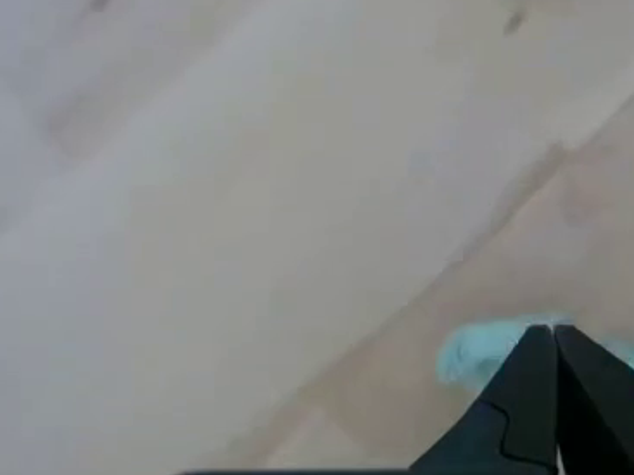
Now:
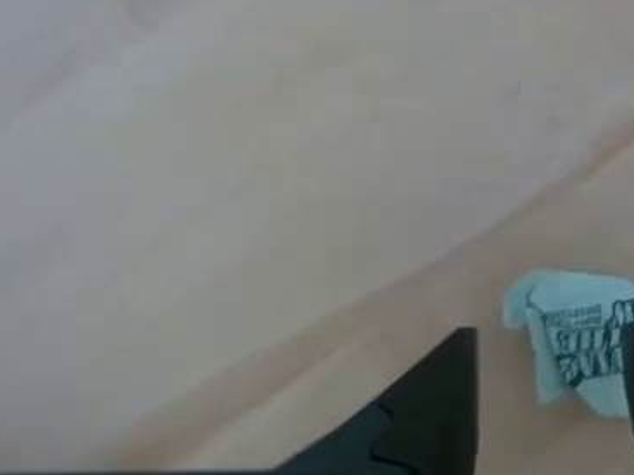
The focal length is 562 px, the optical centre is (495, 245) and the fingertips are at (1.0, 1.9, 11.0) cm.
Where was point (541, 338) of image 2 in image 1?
[479, 385]
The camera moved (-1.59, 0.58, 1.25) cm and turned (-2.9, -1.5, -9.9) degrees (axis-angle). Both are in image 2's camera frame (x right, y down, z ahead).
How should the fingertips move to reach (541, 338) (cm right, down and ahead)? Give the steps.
Match in image 1: (479, 385)
Lens distortion: small
Without the rotation = (479, 385) rotated by (2.9, 1.5, 9.9) degrees = (473, 352)
Parallax in x = 473 - 541 = -68 px
Pixels from centre = 473 - 495 = -22 px
Depth = (focal length × move right - pixels from centre × move ahead) / parallax = (562 × (-1.59) - (-22) × 1.25) / (-68) = (-893.58 - (-27.5)) / (-68) = -866.08 / (-68) = 12.7 cm
Right of the camera = (x - centre x) × depth / focal length = (541 - 495) × 12.7 / 562 = 1.0 cm
Down from the camera = (y - centre y) × depth / focal length = (338 - 245) × 12.7 / 562 = 2.1 cm
Offset = (right, down, depth) - fingertips = (1.0, 2.1, 12.7) - (1.0, 1.9, 11.0) = (0.0, 0.2, 1.7) cm
Between the fingers? no
